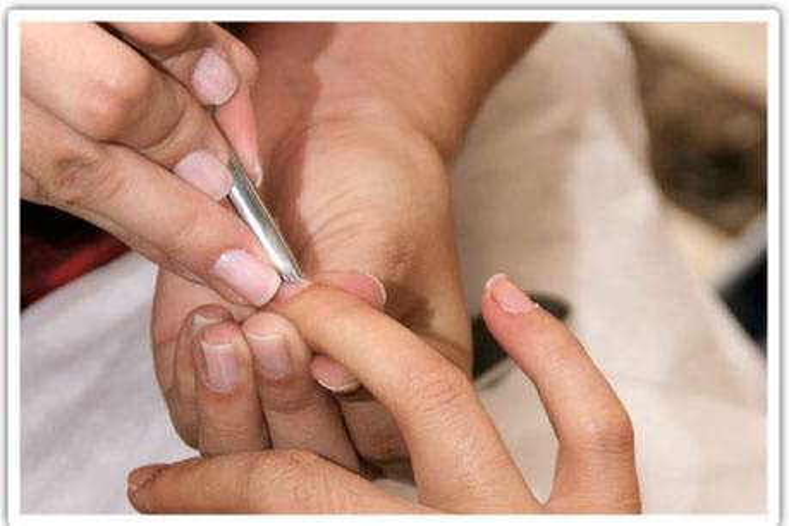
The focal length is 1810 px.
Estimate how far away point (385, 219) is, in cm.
47.3
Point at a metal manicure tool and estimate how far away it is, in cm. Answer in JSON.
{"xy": [260, 217], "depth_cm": 43.1}
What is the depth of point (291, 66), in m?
0.521
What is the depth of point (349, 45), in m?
0.529
